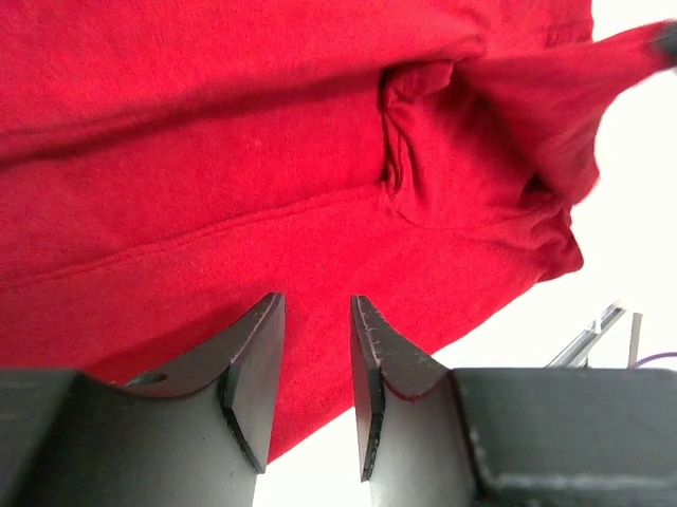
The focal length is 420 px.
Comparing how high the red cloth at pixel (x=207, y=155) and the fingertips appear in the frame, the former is higher.
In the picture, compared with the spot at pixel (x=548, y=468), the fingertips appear higher.
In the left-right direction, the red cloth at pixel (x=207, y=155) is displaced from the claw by 0.040 meters to the left.
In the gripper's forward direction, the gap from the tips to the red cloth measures 0.043 meters.
